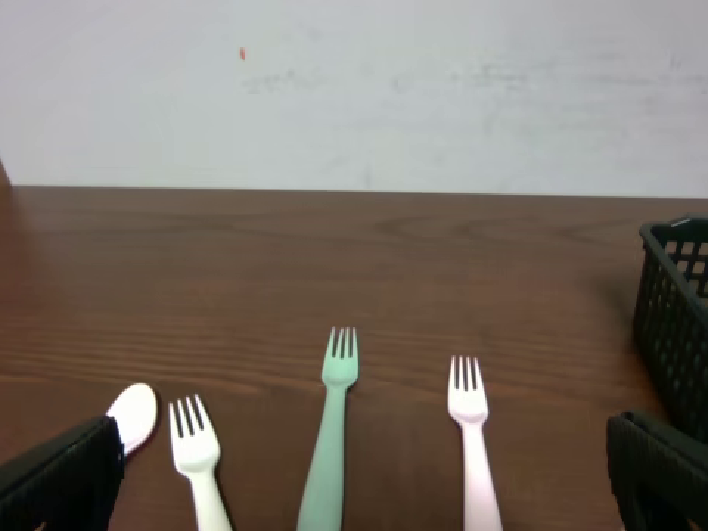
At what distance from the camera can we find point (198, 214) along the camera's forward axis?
0.58 meters

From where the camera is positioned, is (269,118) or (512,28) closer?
(512,28)

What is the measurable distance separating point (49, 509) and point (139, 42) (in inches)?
23.45

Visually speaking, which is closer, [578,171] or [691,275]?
[691,275]

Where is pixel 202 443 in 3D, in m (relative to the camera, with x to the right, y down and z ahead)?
(-0.091, 0.107, 0.293)

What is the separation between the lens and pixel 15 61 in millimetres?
586

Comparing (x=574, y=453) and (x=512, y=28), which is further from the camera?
(x=512, y=28)

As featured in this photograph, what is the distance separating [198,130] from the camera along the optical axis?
0.60 metres

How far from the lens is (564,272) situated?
0.45 meters

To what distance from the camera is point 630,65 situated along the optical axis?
503mm

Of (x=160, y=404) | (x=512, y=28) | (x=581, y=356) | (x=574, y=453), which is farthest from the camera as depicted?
(x=512, y=28)

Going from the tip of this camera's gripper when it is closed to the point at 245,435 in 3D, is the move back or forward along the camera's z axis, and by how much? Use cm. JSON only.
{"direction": "forward", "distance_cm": 20.7}

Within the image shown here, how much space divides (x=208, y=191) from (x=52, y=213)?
185 mm

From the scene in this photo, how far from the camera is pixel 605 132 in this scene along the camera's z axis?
0.55 m

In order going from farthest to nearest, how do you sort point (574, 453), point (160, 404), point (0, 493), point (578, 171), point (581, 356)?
point (578, 171) > point (581, 356) > point (160, 404) > point (574, 453) > point (0, 493)

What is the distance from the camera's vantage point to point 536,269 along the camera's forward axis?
1.490 feet

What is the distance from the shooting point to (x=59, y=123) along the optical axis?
0.62 metres

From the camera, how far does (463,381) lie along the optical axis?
332 millimetres

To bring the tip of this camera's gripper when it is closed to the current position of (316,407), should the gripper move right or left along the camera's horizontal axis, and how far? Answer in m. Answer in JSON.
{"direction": "left", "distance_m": 0.029}

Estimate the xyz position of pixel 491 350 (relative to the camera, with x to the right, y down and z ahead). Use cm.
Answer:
(10.5, 6.4, 35.9)

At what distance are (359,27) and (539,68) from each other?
203 mm

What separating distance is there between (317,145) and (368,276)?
0.731 feet

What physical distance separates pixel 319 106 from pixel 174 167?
21.2 centimetres

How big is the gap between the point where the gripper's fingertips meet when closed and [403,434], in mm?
216

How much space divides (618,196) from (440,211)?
234 millimetres

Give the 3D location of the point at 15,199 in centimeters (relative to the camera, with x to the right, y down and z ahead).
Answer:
(-43.8, -8.5, 63.9)

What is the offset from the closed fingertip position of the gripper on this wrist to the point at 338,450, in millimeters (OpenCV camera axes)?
(-13, 77, 192)
